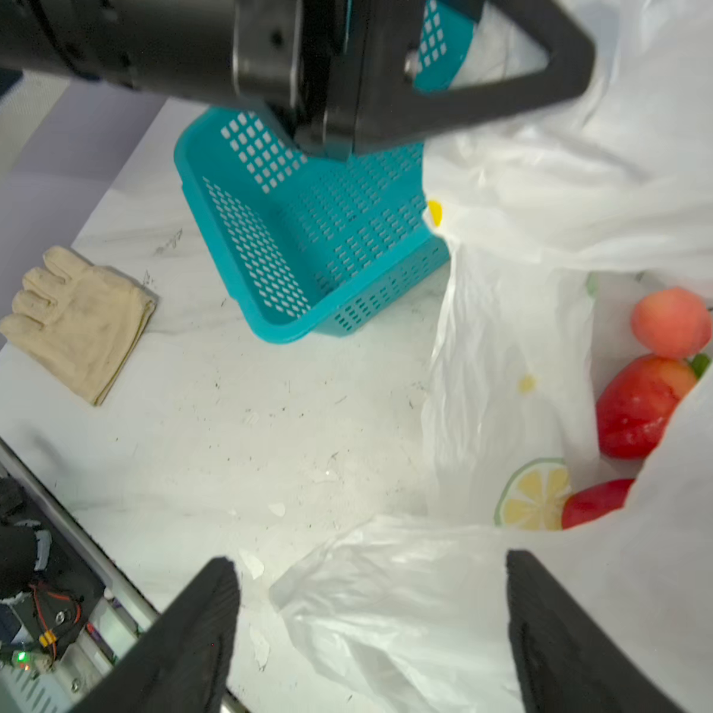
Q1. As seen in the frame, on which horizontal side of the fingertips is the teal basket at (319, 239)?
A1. left

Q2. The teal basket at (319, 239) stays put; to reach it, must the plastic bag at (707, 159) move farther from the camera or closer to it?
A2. farther

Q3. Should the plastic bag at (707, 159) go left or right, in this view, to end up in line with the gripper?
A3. left

